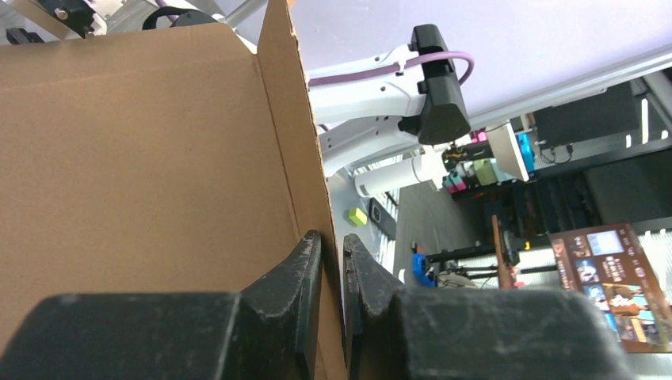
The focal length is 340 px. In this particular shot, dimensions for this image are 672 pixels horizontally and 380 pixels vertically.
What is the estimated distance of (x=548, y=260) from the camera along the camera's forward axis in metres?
3.507

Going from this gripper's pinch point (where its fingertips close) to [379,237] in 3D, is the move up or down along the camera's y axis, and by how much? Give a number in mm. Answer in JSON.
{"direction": "down", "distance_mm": 120}

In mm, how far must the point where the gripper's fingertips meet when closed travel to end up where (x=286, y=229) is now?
49

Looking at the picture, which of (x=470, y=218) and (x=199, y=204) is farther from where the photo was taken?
(x=470, y=218)

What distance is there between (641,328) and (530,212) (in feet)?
8.218

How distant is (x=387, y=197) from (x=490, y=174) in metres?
3.710

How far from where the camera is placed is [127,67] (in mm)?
204

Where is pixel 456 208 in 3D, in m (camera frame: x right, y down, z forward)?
(1.852, 0.253, 5.268)

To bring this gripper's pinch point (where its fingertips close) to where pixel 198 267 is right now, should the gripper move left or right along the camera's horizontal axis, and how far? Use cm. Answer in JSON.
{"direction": "left", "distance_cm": 7.2}

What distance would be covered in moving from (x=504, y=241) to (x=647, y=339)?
1.366m

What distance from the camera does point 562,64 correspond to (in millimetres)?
709

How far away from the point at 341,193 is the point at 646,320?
11.193ft

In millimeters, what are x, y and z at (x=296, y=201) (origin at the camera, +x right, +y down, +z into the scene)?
(-21, 5, 182)

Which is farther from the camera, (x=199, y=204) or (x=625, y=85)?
(x=625, y=85)

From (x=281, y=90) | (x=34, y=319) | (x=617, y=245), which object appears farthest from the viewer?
(x=617, y=245)

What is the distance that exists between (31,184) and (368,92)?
275 millimetres

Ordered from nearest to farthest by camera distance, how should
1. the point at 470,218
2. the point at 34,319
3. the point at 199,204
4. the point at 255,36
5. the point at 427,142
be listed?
the point at 34,319
the point at 199,204
the point at 427,142
the point at 255,36
the point at 470,218

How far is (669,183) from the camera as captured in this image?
147.19 inches

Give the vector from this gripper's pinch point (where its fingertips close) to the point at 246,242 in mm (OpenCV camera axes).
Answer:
(-47, 10, 39)

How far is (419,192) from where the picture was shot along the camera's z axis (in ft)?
13.399

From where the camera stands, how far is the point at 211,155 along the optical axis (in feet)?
0.645

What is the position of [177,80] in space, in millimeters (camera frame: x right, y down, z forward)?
(-95, -68, 205)

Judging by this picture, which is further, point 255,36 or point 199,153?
point 255,36

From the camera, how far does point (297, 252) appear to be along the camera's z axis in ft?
0.355

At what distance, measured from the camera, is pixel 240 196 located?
0.633 ft

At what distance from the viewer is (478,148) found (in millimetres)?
1423

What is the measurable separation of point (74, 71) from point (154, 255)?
12.2cm
